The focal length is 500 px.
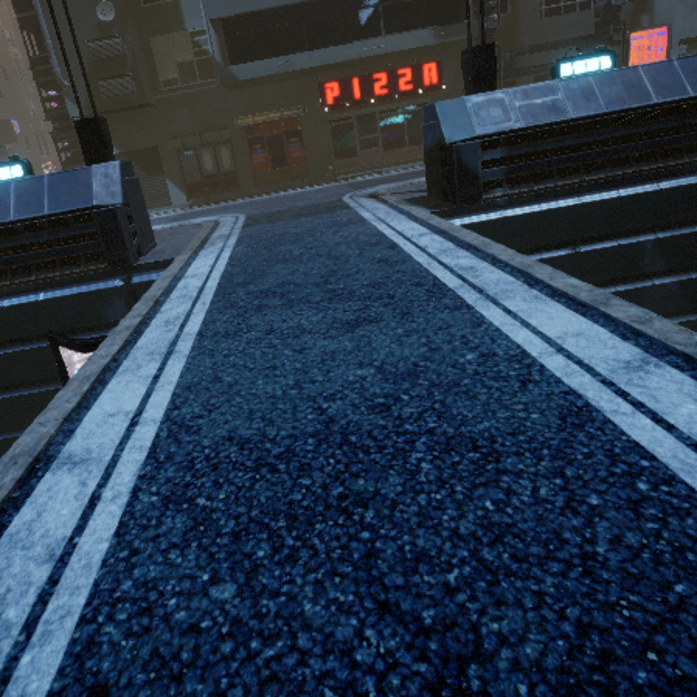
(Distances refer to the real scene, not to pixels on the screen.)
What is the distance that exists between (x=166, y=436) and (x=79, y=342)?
5.81m

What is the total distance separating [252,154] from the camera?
20177mm

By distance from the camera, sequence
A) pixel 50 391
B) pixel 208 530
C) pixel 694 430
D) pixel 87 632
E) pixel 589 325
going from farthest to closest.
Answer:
pixel 50 391 → pixel 589 325 → pixel 694 430 → pixel 208 530 → pixel 87 632

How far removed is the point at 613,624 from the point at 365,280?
15.3ft

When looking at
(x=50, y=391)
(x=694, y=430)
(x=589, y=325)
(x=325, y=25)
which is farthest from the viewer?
(x=325, y=25)

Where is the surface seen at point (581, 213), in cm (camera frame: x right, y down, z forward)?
(437, -261, 984)

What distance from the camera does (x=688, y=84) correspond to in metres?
9.85

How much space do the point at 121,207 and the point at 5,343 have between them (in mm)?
3691

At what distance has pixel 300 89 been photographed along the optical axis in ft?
63.4

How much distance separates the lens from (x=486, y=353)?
395cm

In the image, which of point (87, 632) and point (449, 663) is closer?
point (449, 663)

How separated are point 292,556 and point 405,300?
3409 mm

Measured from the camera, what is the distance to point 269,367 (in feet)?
13.8

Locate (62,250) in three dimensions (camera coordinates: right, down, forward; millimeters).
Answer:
(-5625, -1925, 9079)

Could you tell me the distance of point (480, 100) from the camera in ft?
31.7

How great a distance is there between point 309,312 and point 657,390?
316cm

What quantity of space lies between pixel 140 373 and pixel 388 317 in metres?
2.42

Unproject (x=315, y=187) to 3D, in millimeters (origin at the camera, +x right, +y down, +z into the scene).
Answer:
(-1270, -6105, 18223)

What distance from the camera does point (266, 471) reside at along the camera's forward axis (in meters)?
2.92

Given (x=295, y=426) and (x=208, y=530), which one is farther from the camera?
(x=295, y=426)

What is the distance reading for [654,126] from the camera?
9.85m

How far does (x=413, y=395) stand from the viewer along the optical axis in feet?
11.5

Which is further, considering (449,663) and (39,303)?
(39,303)
